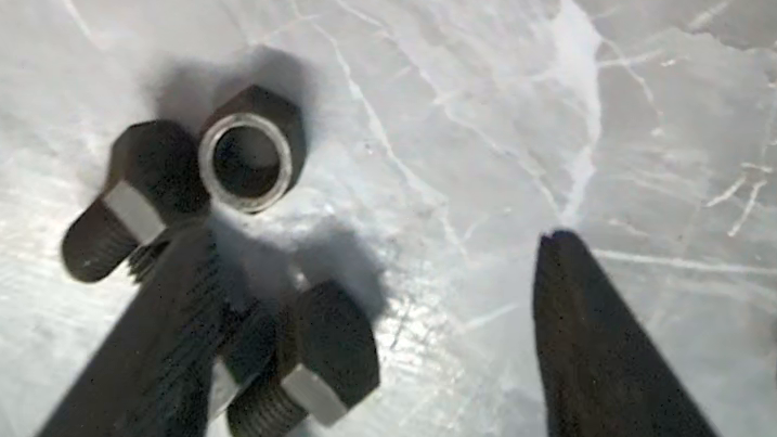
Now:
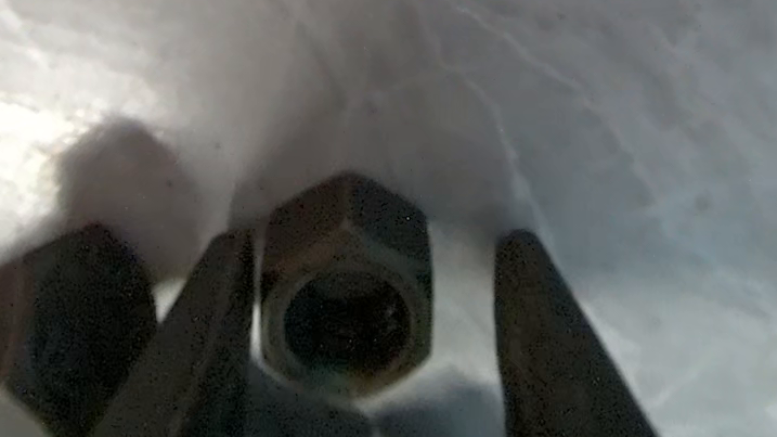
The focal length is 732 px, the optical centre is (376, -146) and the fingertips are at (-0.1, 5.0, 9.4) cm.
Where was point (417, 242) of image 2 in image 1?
[292, 122]
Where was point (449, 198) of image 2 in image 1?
[314, 100]
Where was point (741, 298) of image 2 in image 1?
[506, 160]
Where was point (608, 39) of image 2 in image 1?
out of view
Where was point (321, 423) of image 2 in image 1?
[258, 256]
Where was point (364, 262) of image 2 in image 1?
[253, 124]
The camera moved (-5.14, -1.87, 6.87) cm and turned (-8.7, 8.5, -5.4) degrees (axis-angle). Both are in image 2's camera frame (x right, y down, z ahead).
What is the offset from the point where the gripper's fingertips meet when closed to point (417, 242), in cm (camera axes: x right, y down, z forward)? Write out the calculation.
Match in image 1: (292, 122)
Lens distortion: small
Without the rotation = (292, 122) rotated by (8.7, -8.5, 5.4) degrees = (165, -6)
Disparity in x = 165 - 417 = -252 px
Pixels from centre = 165 - 376 = -211 px
Depth = (focal length × move right - pixels from centre × move ahead) / disparity = (732 × (-5.14) - (-211) × 6.87) / (-252) = (-3762.48 - (-1449.57)) / (-252) = -2312.91 / (-252) = 9.2 cm
Right of the camera ≈ 0.5 cm
Down from the camera ≈ 4.6 cm
Offset = (right, down, depth) - fingertips = (0.5, 4.6, 9.2) - (-0.1, 5.0, 9.4) = (0.6, -0.4, -0.2) cm
Between the fingers? yes
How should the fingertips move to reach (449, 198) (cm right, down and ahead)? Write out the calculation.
Match in image 1: (314, 100)
Lens distortion: small
Without the rotation = (314, 100) rotated by (8.7, -8.5, 5.4) degrees = (189, -26)
Disparity in x = 189 - 449 = -260 px
Pixels from centre = 189 - 376 = -187 px
Depth = (focal length × move right - pixels from centre × move ahead) / disparity = (732 × (-5.14) - (-187) × 6.87) / (-260) = (-3762.48 - (-1284.69)) / (-260) = -2477.79 / (-260) = 9.5 cm
Right of the camera ≈ 0.9 cm
Down from the camera ≈ 4.2 cm
Offset = (right, down, depth) - fingertips = (0.9, 4.2, 9.5) - (-0.1, 5.0, 9.4) = (1.0, -0.8, 0.1) cm
Between the fingers? yes
